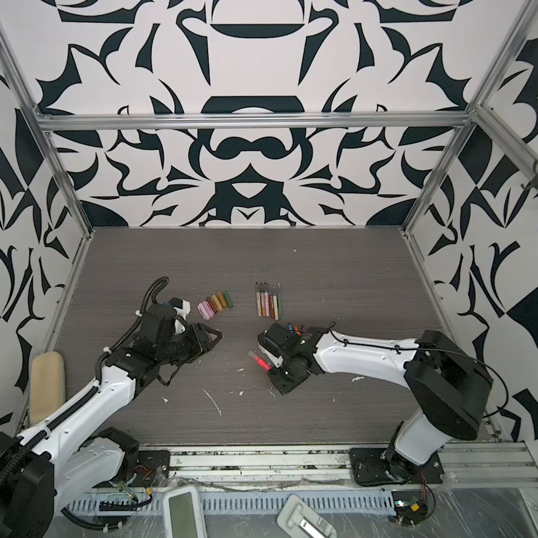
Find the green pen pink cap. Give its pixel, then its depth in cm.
(280, 302), 102.5 cm
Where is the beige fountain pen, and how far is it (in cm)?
(258, 298), 103.6 cm
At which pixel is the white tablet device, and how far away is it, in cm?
(182, 512), 66.7 cm
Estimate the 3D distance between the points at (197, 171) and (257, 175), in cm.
19.5
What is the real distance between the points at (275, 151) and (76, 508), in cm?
102.7
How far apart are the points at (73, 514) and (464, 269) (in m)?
1.153
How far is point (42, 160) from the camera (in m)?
1.018
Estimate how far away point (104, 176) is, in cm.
111.1
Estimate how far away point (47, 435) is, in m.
0.443
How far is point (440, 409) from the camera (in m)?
0.458
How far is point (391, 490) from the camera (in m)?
0.733
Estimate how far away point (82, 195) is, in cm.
116.1
